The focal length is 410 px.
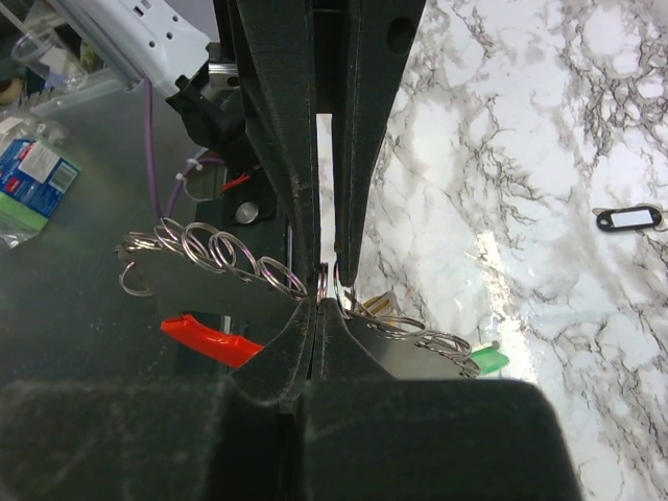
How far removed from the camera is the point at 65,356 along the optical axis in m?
0.486

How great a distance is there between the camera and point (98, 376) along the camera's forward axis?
0.458m

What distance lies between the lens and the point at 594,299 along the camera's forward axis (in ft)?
1.112

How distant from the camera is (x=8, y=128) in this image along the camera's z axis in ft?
2.103

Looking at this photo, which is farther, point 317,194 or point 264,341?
point 264,341

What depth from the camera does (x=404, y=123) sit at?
0.489 m

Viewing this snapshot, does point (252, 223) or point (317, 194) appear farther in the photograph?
point (252, 223)

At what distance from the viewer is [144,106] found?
67.6 centimetres

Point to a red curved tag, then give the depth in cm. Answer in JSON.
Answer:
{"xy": [209, 339], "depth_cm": 19.1}

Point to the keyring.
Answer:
[629,218]

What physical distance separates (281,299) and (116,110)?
0.693 metres

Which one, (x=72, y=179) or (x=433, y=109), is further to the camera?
(x=72, y=179)

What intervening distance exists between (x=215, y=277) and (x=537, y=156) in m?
0.369

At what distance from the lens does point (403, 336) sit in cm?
15.8

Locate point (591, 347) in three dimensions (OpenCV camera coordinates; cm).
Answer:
(20.3, 7.5, 32.4)

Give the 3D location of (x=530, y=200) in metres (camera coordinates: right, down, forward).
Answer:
(0.188, -0.050, 0.395)

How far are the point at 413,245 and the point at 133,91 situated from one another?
0.594m

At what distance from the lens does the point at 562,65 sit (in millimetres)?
455

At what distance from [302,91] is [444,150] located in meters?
0.365
